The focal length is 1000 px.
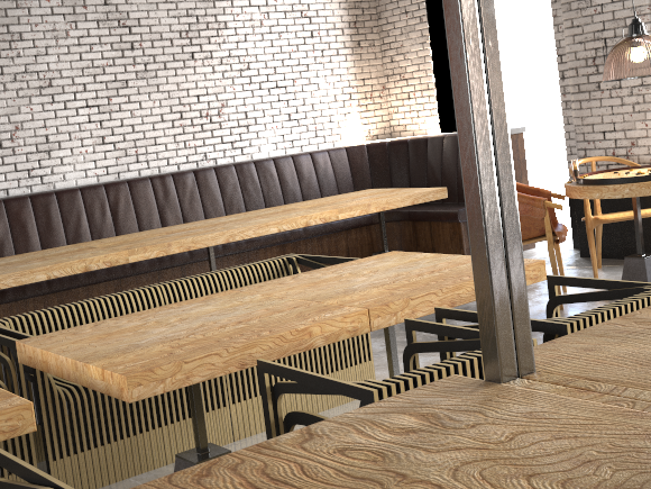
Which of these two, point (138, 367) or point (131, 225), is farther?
point (131, 225)

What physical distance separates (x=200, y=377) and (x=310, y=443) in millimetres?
1933

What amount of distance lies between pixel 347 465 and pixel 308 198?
27.1 ft

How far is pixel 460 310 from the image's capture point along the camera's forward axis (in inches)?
145

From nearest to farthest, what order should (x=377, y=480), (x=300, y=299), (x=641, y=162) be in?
(x=377, y=480) < (x=300, y=299) < (x=641, y=162)

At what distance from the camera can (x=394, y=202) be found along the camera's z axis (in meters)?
8.04

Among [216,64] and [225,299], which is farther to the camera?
[216,64]

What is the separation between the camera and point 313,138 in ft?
33.7

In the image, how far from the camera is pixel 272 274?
554 centimetres

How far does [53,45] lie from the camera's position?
28.0ft

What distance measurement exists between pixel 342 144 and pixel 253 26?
1599 millimetres

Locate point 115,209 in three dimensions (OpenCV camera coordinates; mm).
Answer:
(-1786, -296, 8401)

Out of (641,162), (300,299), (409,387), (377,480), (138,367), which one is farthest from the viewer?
(641,162)

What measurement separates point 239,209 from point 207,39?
1.72 meters

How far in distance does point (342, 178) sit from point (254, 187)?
1.04 metres

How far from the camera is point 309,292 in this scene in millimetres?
4233

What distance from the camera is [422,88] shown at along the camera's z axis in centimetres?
1037

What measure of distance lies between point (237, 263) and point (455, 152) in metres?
2.43

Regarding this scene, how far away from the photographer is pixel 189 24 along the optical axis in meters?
9.34

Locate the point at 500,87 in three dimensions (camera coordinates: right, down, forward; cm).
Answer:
(28, -25, 159)

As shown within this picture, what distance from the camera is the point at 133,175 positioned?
904 cm

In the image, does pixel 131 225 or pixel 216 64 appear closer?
pixel 131 225

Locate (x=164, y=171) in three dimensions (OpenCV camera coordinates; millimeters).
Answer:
(-1504, -681, 9237)
